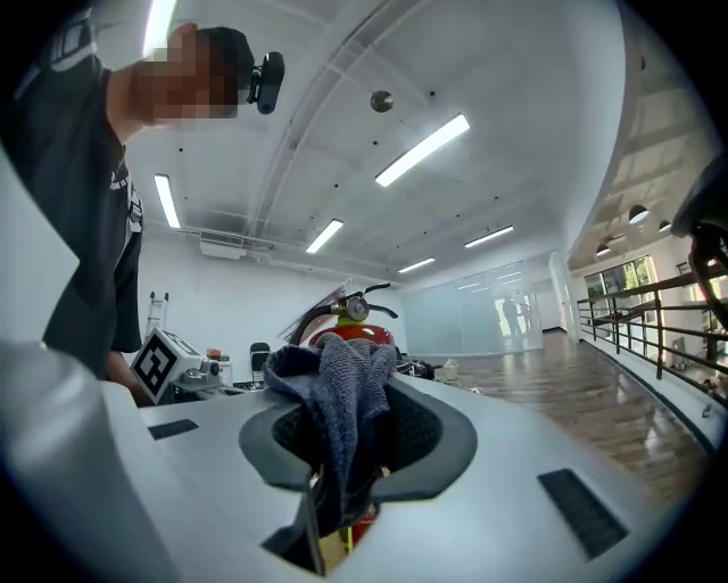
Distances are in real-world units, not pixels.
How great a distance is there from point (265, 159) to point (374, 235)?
3378 millimetres

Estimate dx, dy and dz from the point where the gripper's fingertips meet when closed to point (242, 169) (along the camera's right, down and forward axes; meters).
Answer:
(-1.831, -1.915, 1.921)

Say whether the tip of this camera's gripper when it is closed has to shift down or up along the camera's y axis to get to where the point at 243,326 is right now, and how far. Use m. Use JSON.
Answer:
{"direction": "down", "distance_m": 0.815}

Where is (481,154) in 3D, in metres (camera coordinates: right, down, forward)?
(2.165, -2.431, 2.244)

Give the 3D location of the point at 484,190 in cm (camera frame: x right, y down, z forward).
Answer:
(279.3, -224.7, 312.2)

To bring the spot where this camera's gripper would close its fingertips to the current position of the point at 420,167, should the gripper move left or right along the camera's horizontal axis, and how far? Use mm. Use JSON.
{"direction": "right", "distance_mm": 1078}

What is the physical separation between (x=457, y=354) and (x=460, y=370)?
1.59 m

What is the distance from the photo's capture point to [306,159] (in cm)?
231.5

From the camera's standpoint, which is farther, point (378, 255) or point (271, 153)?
point (378, 255)

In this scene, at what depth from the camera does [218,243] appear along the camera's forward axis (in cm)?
284.2

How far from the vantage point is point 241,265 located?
3.75m

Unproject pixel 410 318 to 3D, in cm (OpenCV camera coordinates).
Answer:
(177.9, 106.7, 613.3)

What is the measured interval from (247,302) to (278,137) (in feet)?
11.39

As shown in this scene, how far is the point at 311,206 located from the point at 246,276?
2.32 meters

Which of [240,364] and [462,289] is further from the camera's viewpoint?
[462,289]

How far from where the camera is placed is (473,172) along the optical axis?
2.68m

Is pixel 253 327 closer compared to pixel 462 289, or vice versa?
pixel 253 327

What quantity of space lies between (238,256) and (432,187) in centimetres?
454.0

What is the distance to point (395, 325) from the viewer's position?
6.07 meters

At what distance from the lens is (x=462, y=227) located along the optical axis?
435.9cm

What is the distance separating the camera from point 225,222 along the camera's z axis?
119.84 inches

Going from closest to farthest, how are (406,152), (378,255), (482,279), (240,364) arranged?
(406,152) → (240,364) → (482,279) → (378,255)

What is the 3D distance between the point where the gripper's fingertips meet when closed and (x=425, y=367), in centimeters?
175.8

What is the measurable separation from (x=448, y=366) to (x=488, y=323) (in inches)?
92.48

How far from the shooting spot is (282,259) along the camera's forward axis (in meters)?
4.04

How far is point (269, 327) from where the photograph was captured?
3880 millimetres

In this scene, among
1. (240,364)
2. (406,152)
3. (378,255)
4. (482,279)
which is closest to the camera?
(406,152)
